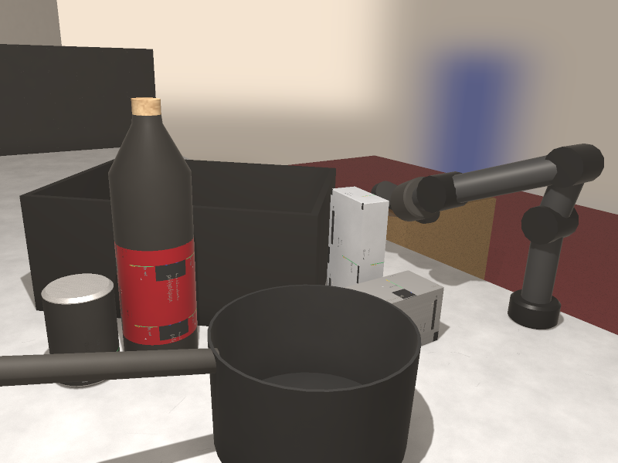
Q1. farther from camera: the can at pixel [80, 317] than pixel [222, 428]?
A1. Yes.

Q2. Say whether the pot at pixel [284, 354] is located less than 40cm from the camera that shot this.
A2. No.

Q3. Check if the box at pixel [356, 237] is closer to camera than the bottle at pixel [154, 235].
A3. No.

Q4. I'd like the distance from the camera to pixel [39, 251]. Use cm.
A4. 72.8cm.

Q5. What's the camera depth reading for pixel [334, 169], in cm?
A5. 93.3cm.

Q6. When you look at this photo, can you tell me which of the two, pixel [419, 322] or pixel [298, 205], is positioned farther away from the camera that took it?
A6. Pixel [298, 205].

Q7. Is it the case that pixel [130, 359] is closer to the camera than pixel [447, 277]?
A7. Yes.

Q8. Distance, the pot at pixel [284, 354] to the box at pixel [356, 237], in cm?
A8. 18.7cm.

